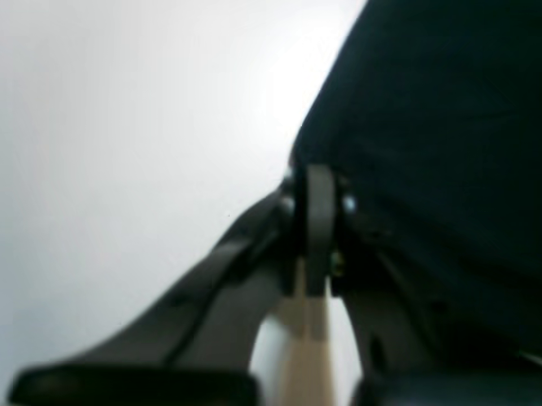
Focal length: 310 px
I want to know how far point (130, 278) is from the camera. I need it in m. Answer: 0.118 metres
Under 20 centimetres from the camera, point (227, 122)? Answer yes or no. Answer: yes
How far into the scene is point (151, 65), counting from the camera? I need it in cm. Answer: 12.4 centimetres
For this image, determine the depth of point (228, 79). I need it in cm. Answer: 12.4 centimetres
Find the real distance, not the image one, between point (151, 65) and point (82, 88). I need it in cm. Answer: 2.6 centimetres
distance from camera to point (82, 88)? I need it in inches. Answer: 4.9 inches
